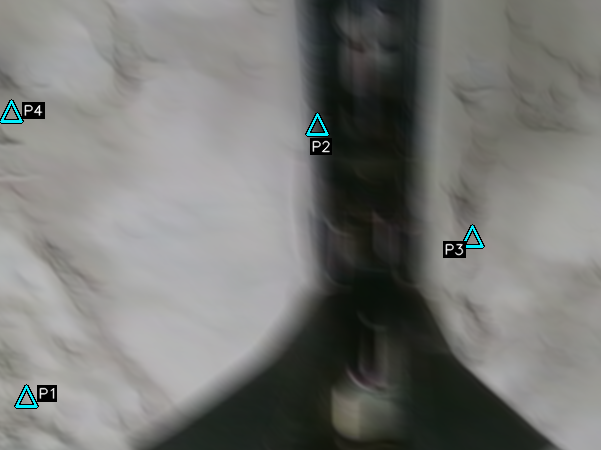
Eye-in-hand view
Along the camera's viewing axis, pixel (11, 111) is 6 in out.
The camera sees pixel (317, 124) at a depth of 5 in.
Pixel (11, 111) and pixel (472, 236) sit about 4 in from each other.
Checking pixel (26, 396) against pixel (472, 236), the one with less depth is pixel (472, 236).
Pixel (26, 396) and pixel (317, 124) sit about 7 in from each other.
